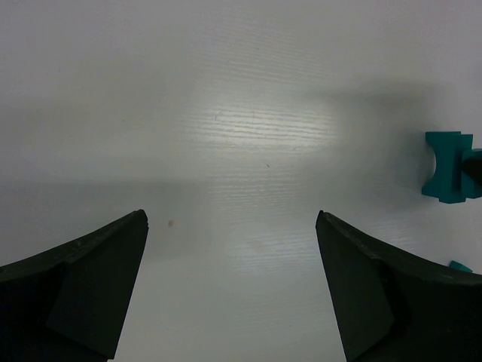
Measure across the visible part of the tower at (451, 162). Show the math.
Real span ≈ 7.7 cm
Opposite edges: (451, 132), (451, 203)
Apparent span = 203 − 132 = 71 px
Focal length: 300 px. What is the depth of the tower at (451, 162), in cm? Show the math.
Depth = focal length × real span / apparent span = 300 × 7.7 / 71 = 32.5 cm
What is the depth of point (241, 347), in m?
0.310
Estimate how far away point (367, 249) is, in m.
0.094
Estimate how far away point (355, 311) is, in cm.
10.0
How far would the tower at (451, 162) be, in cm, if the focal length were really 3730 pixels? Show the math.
Depth = focal length × real span / apparent span = 3730 × 7.7 / 71 = 404.5 cm
